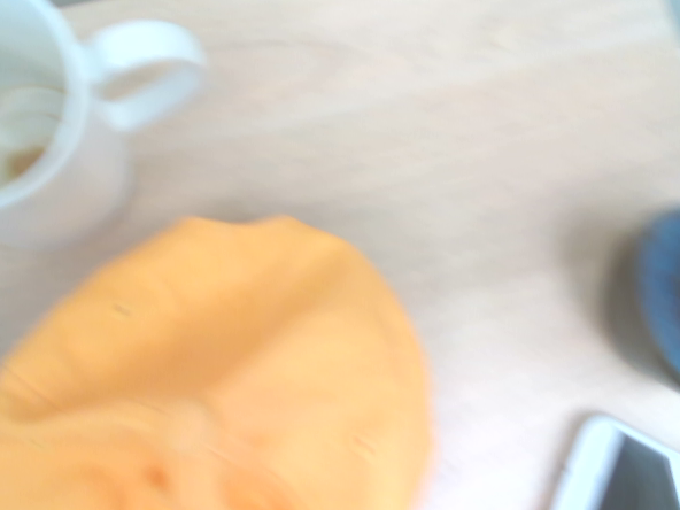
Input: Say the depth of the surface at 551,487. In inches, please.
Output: 12.1
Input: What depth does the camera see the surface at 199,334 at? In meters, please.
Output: 0.239
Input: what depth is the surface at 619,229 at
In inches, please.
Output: 12.7
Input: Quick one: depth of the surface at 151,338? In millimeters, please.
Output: 234
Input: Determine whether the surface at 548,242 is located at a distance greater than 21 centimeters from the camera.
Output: yes
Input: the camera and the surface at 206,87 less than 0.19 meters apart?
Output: no
